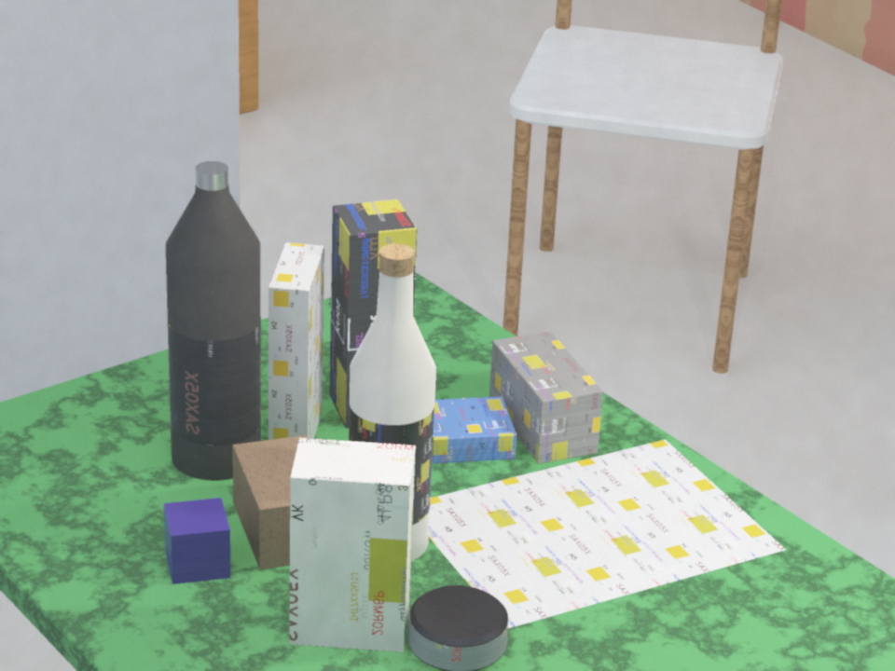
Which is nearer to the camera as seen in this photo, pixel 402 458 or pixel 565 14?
pixel 402 458

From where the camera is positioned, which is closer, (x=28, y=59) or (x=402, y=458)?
(x=402, y=458)

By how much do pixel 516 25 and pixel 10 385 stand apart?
2176 millimetres

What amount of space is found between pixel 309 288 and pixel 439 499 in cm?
23.9

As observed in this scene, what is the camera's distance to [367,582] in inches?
67.82

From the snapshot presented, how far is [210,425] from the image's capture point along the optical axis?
1946 mm

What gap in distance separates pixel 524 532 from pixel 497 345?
240 mm

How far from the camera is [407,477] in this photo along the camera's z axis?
168.2 cm

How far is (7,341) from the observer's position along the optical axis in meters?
3.254

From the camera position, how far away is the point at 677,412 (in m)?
3.496

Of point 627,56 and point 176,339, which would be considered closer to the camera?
point 176,339

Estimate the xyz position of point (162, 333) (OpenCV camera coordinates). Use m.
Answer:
(-0.479, -0.004, 3.444)

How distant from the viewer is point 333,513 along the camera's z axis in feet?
5.546

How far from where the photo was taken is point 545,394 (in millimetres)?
2002

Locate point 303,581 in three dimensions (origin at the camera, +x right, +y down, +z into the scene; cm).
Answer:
(-12.1, 20.7, 172.6)

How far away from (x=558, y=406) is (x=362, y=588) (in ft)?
1.179

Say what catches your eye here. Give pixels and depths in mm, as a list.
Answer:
- can [458,628]: 1732 mm

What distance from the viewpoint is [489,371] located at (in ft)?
7.161
